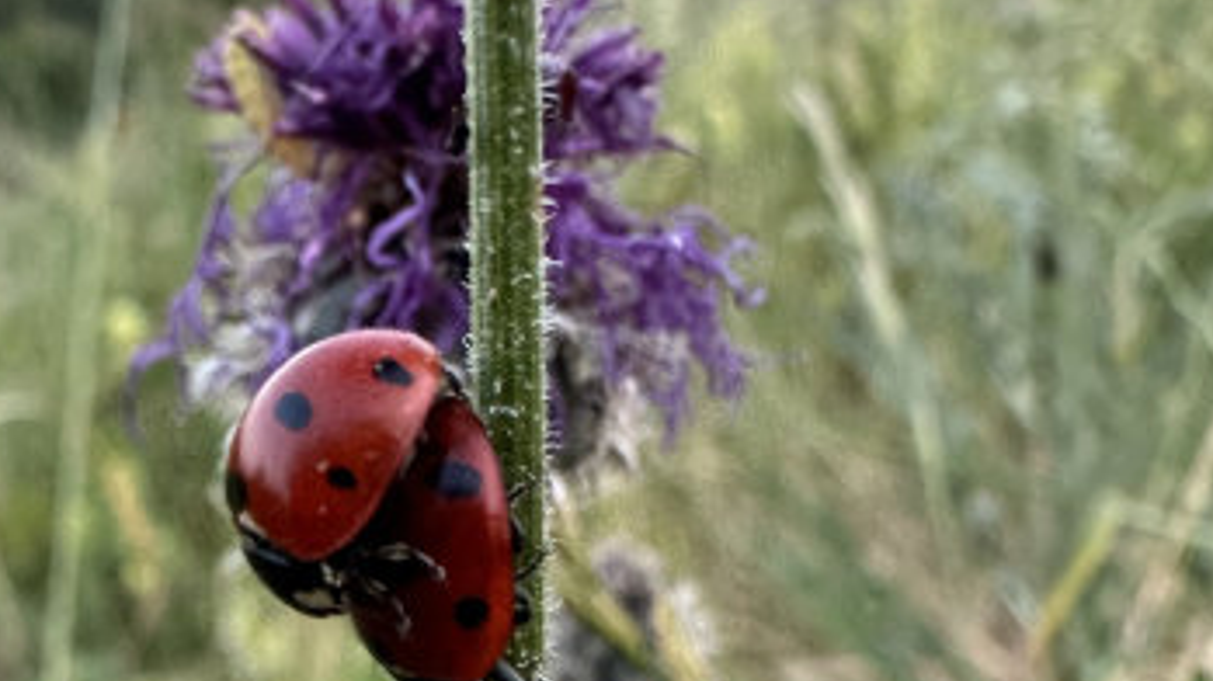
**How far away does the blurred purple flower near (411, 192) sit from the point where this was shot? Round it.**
around 22 cm

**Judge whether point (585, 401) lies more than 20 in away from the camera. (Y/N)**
N

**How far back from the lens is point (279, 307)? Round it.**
around 23 cm

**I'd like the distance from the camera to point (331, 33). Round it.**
around 22 cm

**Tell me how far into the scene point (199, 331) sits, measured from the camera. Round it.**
around 24 cm

